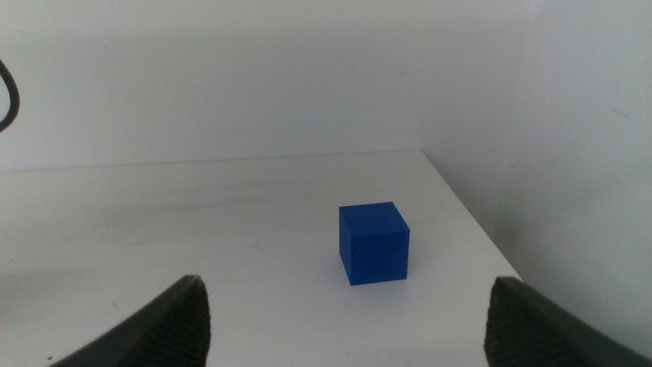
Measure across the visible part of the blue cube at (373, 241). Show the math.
Real span ≈ 7.0 cm
Edge pixels: (370, 203), (378, 282)
Span in pixels = √((378 - 370)² + (282 - 203)²) = 79 px
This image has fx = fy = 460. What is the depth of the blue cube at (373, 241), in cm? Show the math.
Distance from the camera = focal length × real span / span in pixels = 460 × 7.0 / 79 = 40.8 cm
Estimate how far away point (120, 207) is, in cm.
53.1
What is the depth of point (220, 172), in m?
0.618
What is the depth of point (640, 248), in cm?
44.6
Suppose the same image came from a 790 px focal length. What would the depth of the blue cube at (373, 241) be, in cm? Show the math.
Distance from the camera = focal length × real span / span in pixels = 790 × 7.0 / 79 = 70.0 cm
